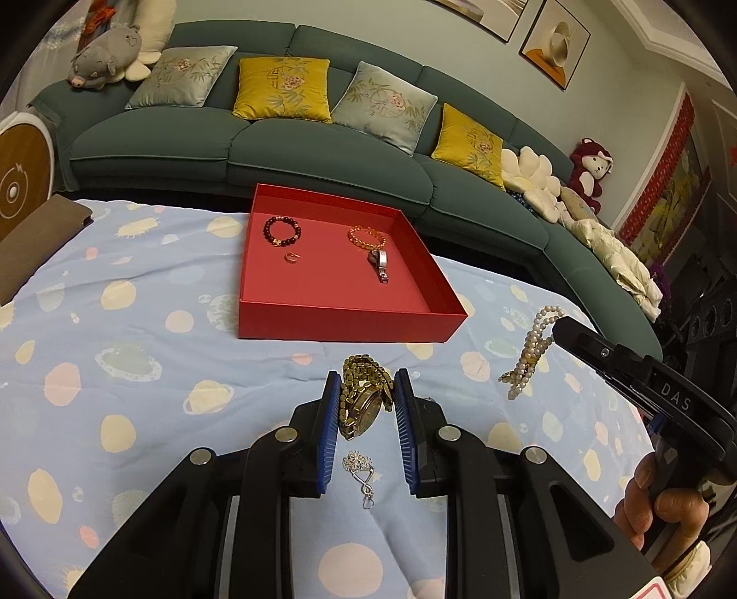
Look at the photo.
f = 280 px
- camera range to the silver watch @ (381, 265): 38.6 cm
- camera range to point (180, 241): 29.4 cm
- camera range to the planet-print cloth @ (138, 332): 20.0 cm
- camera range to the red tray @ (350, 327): 26.9 cm
